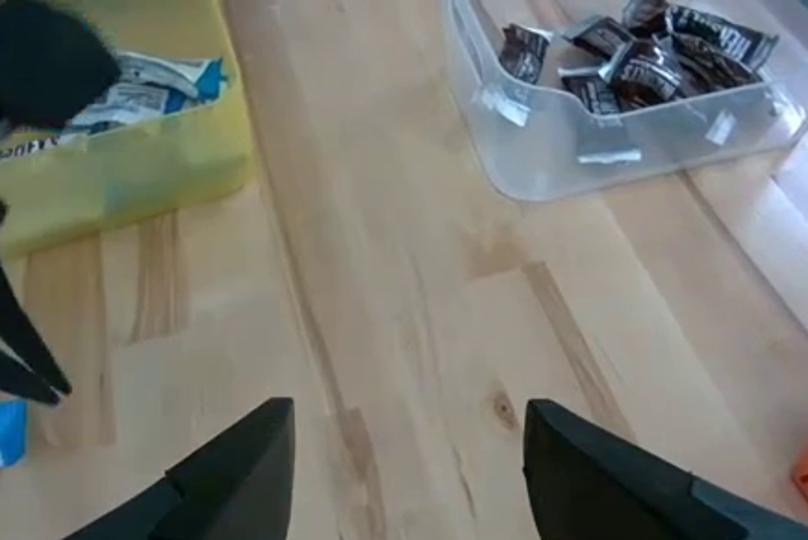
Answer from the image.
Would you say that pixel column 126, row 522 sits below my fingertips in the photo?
Yes.
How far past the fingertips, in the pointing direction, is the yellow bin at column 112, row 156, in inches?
8.0 in forward.
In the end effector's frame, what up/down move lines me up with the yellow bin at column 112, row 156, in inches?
Move the gripper 1.3 in up.
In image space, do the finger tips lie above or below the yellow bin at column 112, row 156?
The finger tips appear below the yellow bin at column 112, row 156 in the picture.
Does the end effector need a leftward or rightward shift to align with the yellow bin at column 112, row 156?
The yellow bin at column 112, row 156? left.
